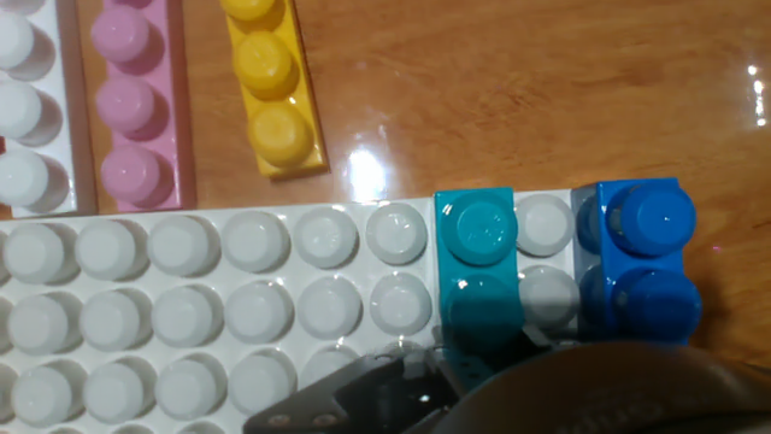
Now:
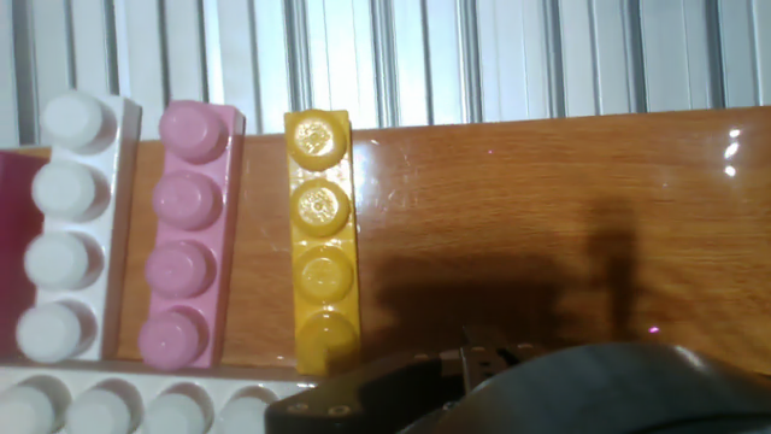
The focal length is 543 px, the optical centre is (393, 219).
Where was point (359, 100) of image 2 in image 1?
out of view
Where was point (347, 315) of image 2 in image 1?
[299, 109]
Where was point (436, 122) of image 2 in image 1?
out of view
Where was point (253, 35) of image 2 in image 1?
out of view
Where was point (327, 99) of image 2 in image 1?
out of view
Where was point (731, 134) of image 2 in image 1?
out of view
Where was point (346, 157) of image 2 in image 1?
out of view
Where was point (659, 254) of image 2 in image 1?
[619, 19]
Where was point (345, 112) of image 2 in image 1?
out of view
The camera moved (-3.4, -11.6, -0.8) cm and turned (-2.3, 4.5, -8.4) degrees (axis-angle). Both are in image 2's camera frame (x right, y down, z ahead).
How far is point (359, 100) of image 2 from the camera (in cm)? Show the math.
Match in image 1: out of view, so can't triangulate
Estimated depth: about 28.6 cm
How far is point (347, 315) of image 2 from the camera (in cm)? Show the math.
Match in image 1: (299, 109)
Lens distortion: small
With the camera's turn undone = (299, 109) rotated by (2.3, -4.5, 8.4) degrees = (273, 68)
Disparity in y = 68 - 315 = -247 px
Pixels from centre = 68 - 219 = -151 px
Depth = (focal length * move down - pixels from centre * move ahead) / disparity = (543 * (-11.6) - (-151) * (-0.8)) / (-247) = (-6298.8 - 120.8) / (-247) = -6419.6 / (-247) = 26.0 cm
